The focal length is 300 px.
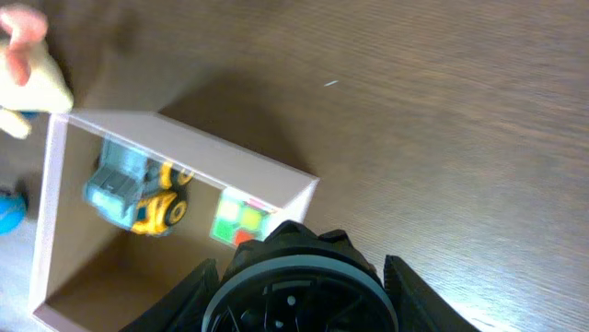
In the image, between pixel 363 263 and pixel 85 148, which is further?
pixel 85 148

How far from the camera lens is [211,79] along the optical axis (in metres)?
0.289

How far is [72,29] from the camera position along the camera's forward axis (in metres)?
0.329

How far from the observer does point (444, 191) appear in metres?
0.243

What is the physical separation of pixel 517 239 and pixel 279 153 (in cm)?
20.7

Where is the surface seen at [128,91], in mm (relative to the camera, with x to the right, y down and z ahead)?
(-176, -79, 319)

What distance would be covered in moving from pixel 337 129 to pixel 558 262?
7.83 inches

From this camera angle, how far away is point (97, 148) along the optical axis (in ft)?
0.849

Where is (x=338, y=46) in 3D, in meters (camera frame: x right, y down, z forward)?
(0.039, -0.099, 0.251)

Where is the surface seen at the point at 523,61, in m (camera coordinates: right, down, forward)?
(0.169, -0.075, 0.216)

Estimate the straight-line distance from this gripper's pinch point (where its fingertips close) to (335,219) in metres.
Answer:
0.184

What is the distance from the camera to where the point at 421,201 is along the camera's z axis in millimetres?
250

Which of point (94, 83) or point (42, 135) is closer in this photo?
point (94, 83)

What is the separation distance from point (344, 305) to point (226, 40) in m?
0.264

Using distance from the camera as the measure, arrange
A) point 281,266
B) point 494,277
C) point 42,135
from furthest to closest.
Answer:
point 42,135, point 494,277, point 281,266

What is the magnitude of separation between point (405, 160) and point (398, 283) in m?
0.186

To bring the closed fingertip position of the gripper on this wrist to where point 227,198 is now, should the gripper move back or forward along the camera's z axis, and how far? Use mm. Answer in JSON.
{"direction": "forward", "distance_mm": 144}

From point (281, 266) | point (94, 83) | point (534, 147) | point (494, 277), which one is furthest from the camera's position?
point (94, 83)

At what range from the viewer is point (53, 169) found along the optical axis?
233mm

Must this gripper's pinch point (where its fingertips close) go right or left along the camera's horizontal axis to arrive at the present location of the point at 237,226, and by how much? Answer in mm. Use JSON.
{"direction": "left", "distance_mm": 43}

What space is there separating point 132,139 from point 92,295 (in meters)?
0.191

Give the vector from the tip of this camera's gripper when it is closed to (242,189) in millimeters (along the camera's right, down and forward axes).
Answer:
(-30, -20, 91)

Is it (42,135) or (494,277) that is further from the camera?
(42,135)

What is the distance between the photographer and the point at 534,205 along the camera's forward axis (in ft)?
0.743

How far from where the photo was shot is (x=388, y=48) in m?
0.240

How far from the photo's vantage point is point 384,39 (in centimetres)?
24.0

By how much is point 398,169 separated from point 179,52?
0.772ft
